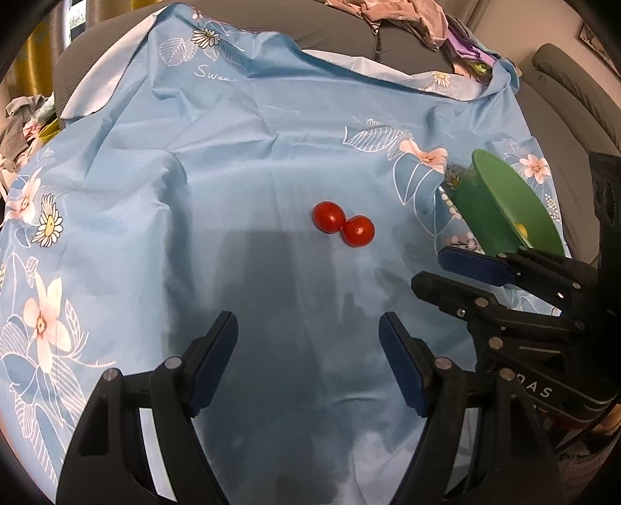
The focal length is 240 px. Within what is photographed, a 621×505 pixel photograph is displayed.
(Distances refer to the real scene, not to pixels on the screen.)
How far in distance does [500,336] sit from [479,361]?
14mm

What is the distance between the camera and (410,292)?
0.199 meters

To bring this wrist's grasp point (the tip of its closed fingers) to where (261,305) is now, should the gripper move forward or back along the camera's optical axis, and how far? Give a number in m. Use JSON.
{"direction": "forward", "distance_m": 0.038}

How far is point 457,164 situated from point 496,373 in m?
0.400

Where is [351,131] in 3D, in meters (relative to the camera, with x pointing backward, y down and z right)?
(-0.254, -0.145, 0.048)

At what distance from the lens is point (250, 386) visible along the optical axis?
13.7cm

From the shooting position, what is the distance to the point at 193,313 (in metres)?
0.145

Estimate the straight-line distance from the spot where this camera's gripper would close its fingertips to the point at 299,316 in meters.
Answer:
0.042

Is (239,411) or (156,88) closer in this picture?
(239,411)

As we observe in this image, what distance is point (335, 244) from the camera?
20.9 cm

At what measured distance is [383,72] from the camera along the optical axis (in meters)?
0.417

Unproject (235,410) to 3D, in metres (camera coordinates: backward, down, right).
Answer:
(-0.125, 0.102, -0.050)

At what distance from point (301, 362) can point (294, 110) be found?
0.323 m

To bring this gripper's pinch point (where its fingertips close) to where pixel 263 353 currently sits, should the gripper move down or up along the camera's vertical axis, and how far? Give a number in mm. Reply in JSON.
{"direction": "down", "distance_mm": 33}

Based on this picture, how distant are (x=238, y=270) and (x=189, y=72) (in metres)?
0.402

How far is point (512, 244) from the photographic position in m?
0.172

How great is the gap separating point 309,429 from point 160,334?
0.112m

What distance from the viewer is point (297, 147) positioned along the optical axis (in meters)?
0.238

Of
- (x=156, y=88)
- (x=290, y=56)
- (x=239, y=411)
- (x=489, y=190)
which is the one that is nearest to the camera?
(x=239, y=411)

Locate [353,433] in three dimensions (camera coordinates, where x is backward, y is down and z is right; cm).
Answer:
(-12.3, 11.9, 2.8)

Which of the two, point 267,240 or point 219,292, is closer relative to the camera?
point 219,292

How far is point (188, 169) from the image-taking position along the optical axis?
203 mm

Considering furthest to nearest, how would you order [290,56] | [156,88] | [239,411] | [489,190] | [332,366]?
[290,56], [156,88], [489,190], [332,366], [239,411]

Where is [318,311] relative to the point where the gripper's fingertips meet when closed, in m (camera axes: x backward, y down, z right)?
(-0.045, 0.008, 0.005)

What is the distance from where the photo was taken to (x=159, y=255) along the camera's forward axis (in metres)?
0.139

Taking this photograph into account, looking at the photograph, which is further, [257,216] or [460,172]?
[460,172]

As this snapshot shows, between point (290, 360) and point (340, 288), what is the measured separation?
69mm
